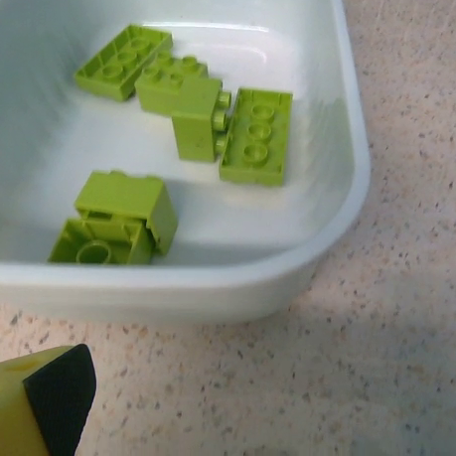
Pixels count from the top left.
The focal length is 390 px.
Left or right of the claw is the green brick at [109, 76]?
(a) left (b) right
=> a
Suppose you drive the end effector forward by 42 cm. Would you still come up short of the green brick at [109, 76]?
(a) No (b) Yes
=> a
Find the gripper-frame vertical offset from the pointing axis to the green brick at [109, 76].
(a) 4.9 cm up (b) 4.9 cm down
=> a
